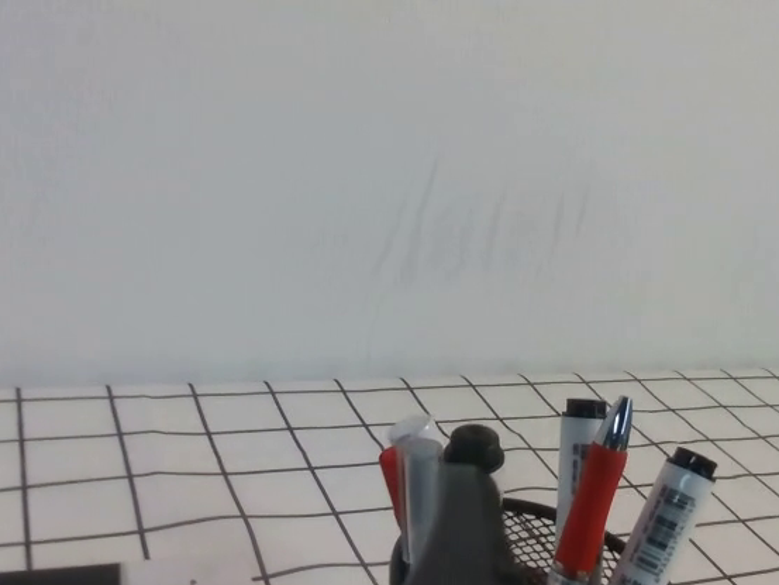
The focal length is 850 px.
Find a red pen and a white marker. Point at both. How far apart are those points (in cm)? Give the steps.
Red pen: pixel (578, 550), depth ≈ 26.8 cm
White marker: pixel (682, 489), depth ≈ 26.2 cm
Gap across the image ≈ 3.6 cm
Depth gap = 26.8 − 26.2 = 0.6 cm
Distance = √(gap across the image² + depth gap²) = √(3.6² + 0.6²) = 3.6 cm
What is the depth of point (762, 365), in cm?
75.7
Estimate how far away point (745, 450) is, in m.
0.620
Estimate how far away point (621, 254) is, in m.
0.634
